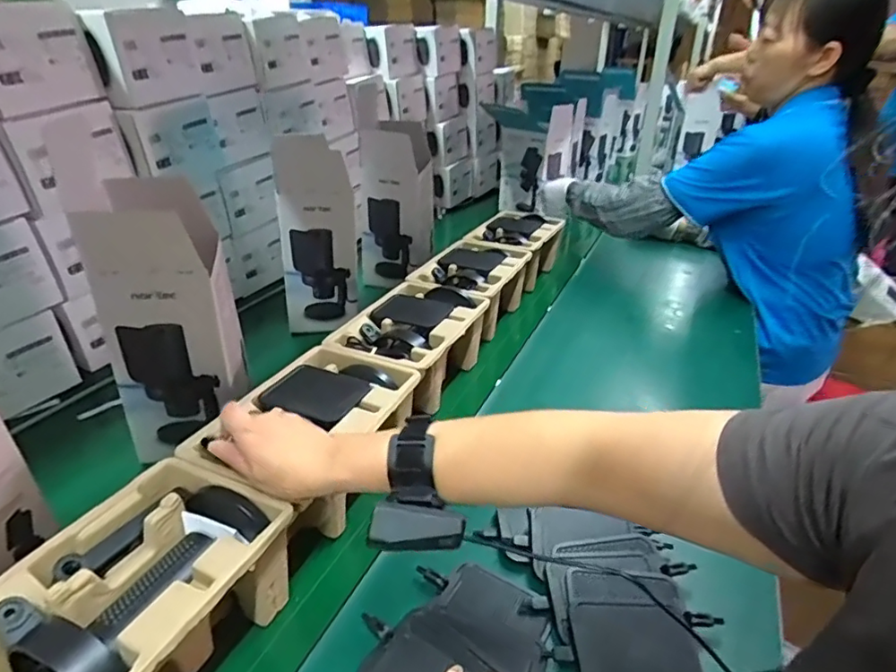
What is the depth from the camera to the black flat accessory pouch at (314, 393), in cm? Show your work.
Edge pixels: (256, 406), (370, 386)
Actual size across the view ≈ 12.5 cm
Apparent size = sqrt((370 - 256)^2 + (406 - 386)^2) = 116 px
Focal length ≈ 550 px
Distance = focal length * actual size / apparent size = 550 * 12.5 / 116 = 59.3 cm
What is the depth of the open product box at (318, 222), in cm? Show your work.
Edge pixels: (308, 134), (327, 332)
Actual size across the view ≈ 32.5 cm
Apparent size = sqrt((327 - 308)^2 + (332 - 134)^2) = 199 px
Distance = focal length * actual size / apparent size = 550 * 32.5 / 199 = 89.8 cm
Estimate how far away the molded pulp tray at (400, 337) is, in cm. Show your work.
Edge pixels: (332, 332), (436, 412)
Actual size across the view ≈ 18.7 cm
Apparent size = sqrt((436 - 332)^2 + (412 - 332)^2) = 131 px
Distance = focal length * actual size / apparent size = 550 * 18.7 / 131 = 78.5 cm
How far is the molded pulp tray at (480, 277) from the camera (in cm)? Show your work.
Edge pixels: (409, 273), (491, 340)
Actual size across the view ≈ 18.3 cm
Apparent size = sqrt((491 - 409)^2 + (340 - 273)^2) = 106 px
Distance = focal length * actual size / apparent size = 550 * 18.3 / 106 = 95.0 cm
